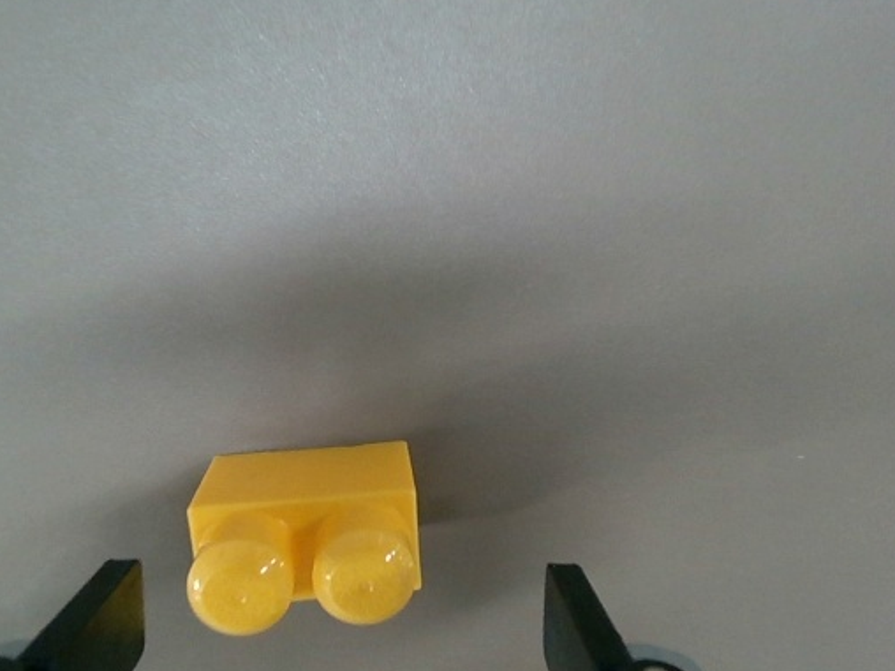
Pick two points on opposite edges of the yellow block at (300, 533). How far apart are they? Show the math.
True size ~ 4.4 cm
Opposite edges: (294, 451), (306, 597)
Size in the image = sqrt((306 - 294)**2 + (597 - 451)**2) = 146 px
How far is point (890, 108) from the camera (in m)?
0.21
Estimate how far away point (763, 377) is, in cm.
22.3
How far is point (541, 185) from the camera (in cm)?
20.8
